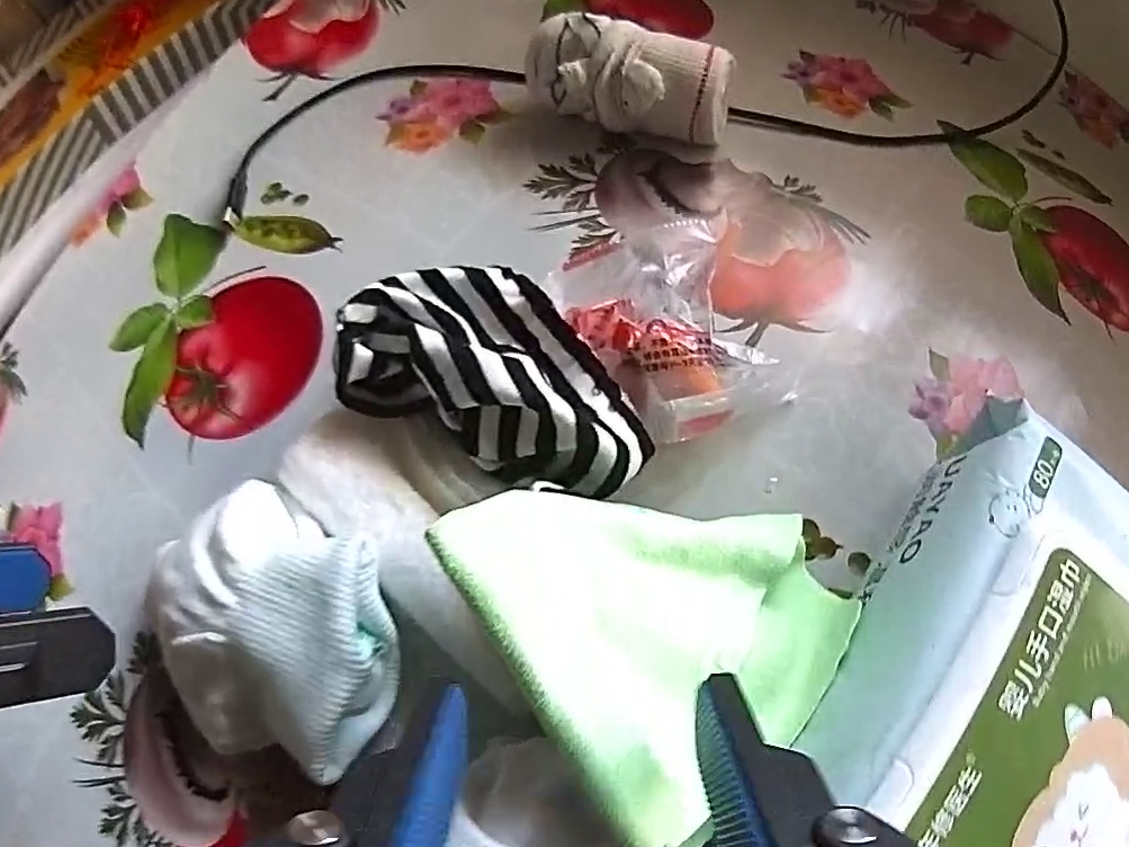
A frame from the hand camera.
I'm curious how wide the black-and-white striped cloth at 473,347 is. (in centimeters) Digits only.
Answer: 4.8
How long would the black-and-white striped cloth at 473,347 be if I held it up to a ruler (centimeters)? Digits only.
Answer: 8.9
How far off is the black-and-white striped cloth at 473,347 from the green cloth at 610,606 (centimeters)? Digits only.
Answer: 7.3
